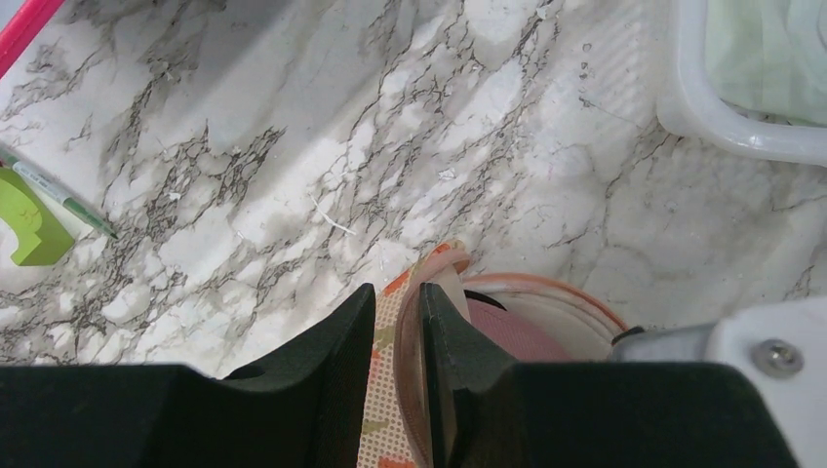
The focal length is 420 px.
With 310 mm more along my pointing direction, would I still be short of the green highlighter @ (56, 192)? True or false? false
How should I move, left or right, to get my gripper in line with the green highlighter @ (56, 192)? left
